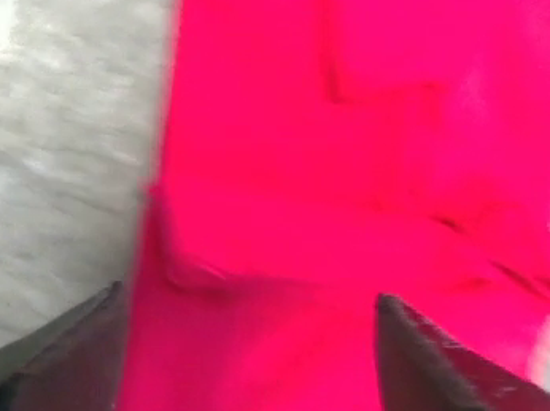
Compute the depth of the spot at pixel <96, 188> in camera coordinates. Answer in inches.
8.7 in

If you stretched a string from the spot at pixel <542, 346> straight to the spot at pixel <40, 5>, how long would it be? Answer in inches.
11.7 in

the spot at pixel <40, 5> vs the spot at pixel <542, 346>, which is further away
the spot at pixel <542, 346>

Give me the range from the camera to the spot at pixel <42, 140>. Answer in inches.
8.2 in

